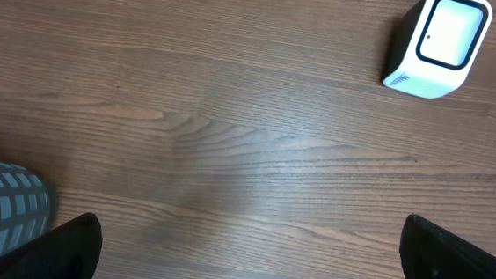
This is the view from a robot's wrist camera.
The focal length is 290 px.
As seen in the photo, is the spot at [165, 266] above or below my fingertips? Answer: below
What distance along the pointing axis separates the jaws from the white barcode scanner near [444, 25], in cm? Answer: 31.2 centimetres
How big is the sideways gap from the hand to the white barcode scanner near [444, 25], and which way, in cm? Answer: 25.1 centimetres right
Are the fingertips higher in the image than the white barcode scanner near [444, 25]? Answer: no
